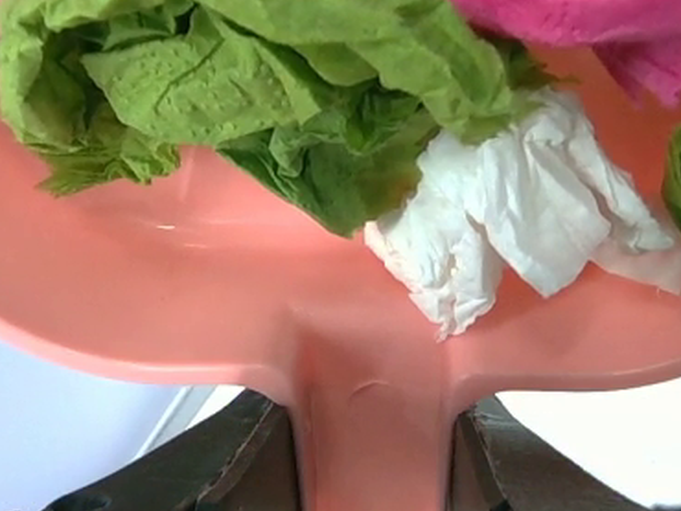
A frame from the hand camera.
[request] Can you tell me which is farther away, the spot at pixel 667,34 or the spot at pixel 61,460?
[reply] The spot at pixel 61,460, by depth.
[request] Estimate the camera's range to the spot at pixel 427,307. No need to be exact.
[reply] Around 4 inches.
[request] Does the spot at pixel 39,41 lie farther from the camera than the spot at pixel 507,309?
[reply] Nope
